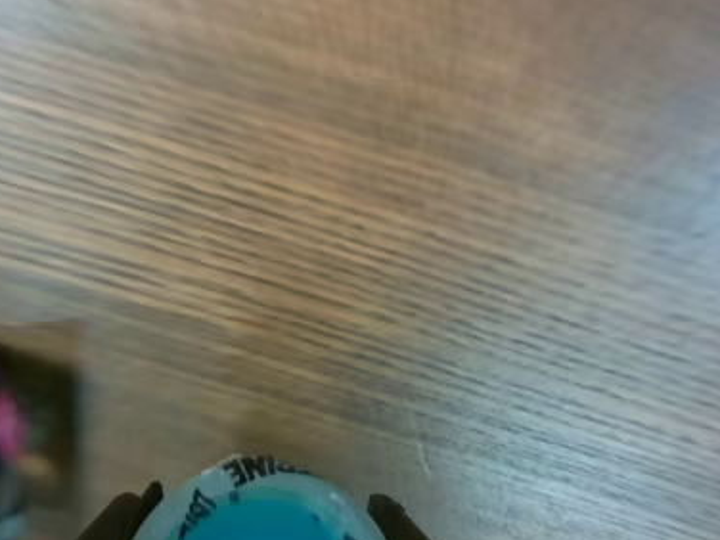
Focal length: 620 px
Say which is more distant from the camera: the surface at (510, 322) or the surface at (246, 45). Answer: Looks like the surface at (510, 322).
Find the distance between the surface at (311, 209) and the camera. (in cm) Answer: About 13.0 centimeters.
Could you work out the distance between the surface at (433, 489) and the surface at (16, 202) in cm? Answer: Approximately 12.6 centimeters.
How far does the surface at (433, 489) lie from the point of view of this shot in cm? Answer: I'd estimate 16.8 centimeters.
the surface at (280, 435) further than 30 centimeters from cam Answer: No
